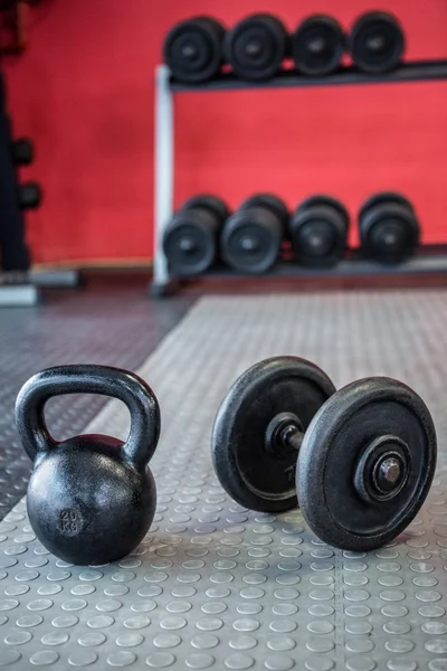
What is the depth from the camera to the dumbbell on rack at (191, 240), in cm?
327.9
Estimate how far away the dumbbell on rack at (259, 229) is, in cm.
321.3
